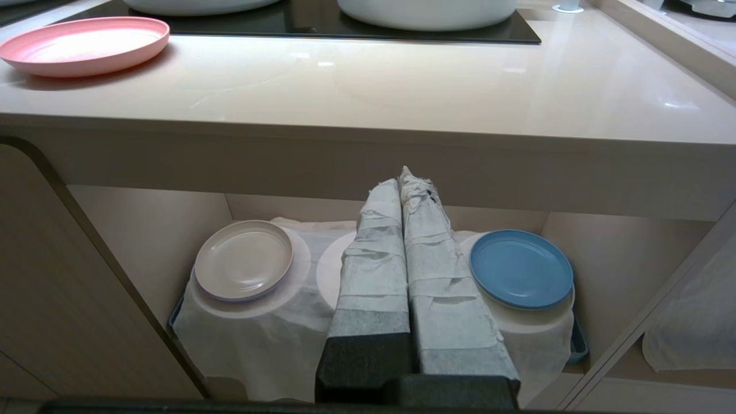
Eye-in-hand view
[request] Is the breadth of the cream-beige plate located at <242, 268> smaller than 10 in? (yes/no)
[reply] Yes
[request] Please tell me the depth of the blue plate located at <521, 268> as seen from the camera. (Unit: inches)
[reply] 29.2
